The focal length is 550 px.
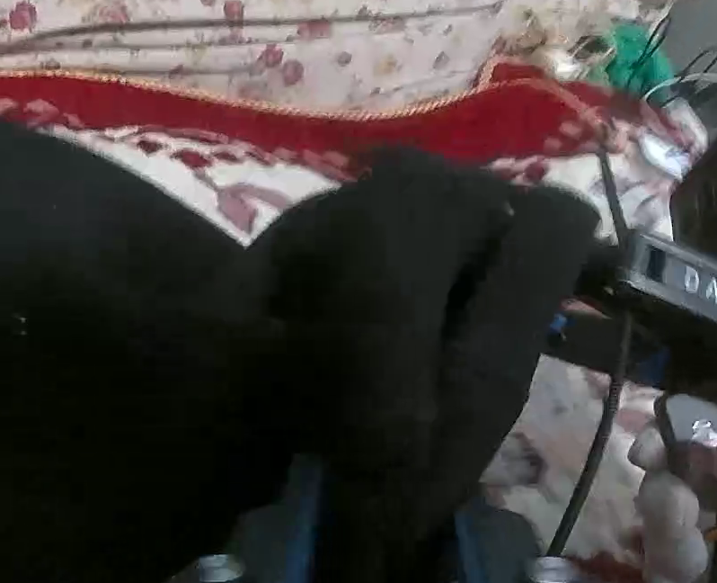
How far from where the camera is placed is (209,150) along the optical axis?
0.35 meters

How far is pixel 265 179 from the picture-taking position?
0.35 m

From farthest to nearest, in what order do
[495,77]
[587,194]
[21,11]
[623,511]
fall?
[495,77] → [587,194] → [21,11] → [623,511]

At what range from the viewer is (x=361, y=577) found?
0.336 ft

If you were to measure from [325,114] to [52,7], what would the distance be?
0.888 feet

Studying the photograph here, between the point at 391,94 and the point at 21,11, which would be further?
the point at 391,94

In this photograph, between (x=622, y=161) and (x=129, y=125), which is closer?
(x=129, y=125)

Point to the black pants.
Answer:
[46, 370]

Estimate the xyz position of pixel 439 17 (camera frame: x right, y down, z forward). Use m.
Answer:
(0.081, -0.285, 0.521)

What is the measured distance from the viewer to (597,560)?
0.772ft

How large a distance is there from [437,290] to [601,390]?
0.957ft

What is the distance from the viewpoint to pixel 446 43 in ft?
1.75

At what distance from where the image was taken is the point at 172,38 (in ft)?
1.34

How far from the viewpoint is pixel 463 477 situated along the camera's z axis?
4.13 inches

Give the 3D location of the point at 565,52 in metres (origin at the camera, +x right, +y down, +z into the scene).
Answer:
(0.243, -0.290, 0.587)

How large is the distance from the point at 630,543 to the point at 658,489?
4.05 inches

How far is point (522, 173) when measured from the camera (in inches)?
18.72

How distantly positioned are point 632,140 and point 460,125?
179mm
